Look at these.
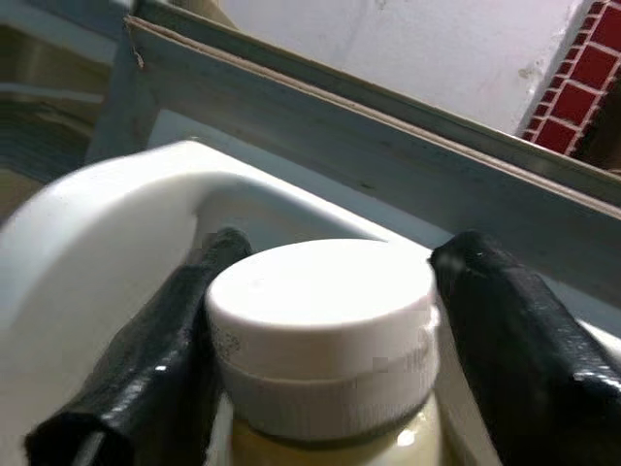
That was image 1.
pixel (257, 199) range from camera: 106 millimetres
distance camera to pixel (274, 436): 61 millimetres
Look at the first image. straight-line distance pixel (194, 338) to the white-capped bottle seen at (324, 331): 23 millimetres
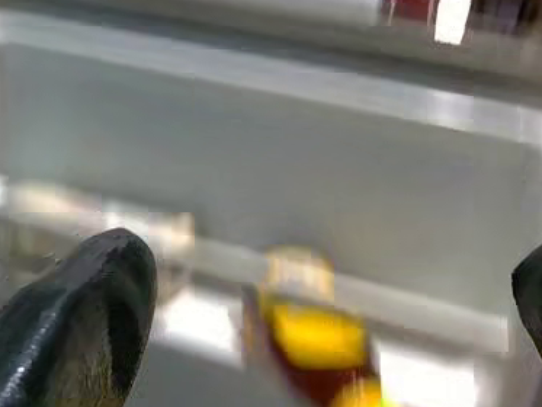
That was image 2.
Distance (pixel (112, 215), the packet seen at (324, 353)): 156 millimetres
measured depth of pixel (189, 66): 349 millimetres
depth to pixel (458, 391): 277 millimetres
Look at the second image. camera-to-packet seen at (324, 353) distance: 291 millimetres
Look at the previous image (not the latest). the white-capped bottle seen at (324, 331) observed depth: 56 millimetres
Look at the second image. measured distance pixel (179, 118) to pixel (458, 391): 217 millimetres
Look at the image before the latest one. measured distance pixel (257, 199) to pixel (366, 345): 60 millimetres
